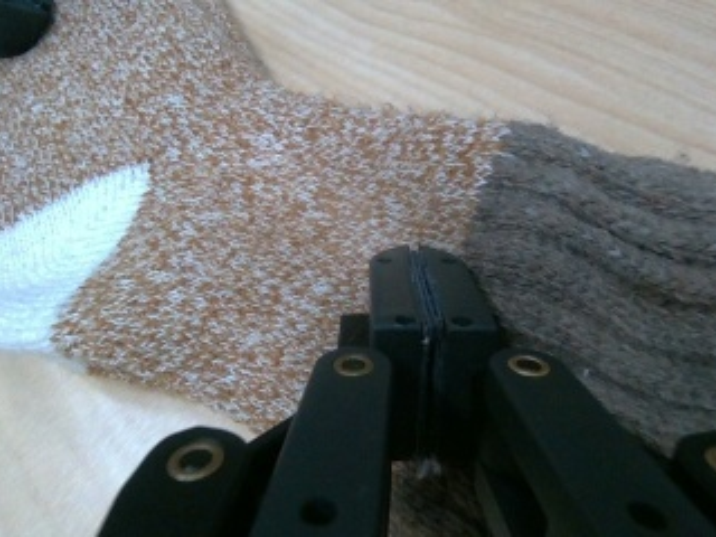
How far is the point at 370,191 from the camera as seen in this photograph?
133mm

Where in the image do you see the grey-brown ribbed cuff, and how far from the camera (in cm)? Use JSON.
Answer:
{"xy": [661, 278], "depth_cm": 10.0}

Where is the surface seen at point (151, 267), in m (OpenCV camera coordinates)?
(-0.051, 0.000, 0.121)

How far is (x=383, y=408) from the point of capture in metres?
0.06

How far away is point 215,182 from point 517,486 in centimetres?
10.9

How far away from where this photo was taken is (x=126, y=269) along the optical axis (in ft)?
0.40

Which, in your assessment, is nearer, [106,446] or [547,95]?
[106,446]

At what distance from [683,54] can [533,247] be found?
0.339ft

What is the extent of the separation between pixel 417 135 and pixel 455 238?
1.50 inches

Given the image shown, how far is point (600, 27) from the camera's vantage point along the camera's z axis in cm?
16.7

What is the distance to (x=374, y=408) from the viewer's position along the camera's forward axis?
0.06m

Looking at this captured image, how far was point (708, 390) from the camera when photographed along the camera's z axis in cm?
9.1

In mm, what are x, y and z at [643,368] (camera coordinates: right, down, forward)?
(56, 19, 94)

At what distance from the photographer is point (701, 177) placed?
0.12 metres

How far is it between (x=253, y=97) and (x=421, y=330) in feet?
0.37

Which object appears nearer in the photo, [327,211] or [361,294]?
[361,294]

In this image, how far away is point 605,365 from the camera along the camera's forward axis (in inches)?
3.72

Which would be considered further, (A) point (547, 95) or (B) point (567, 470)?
(A) point (547, 95)
